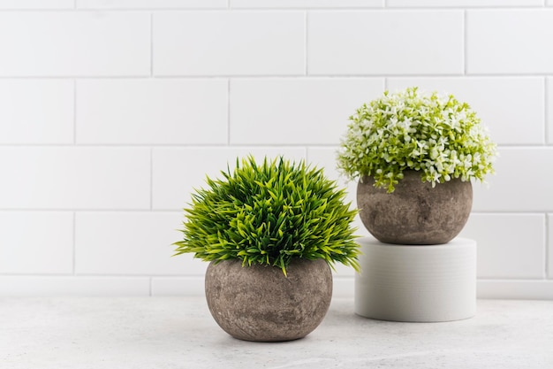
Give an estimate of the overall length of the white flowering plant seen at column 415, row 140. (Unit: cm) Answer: 12.7
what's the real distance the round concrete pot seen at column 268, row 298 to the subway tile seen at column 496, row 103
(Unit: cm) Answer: 35.7
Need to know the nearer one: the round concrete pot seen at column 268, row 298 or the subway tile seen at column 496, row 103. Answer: round concrete pot
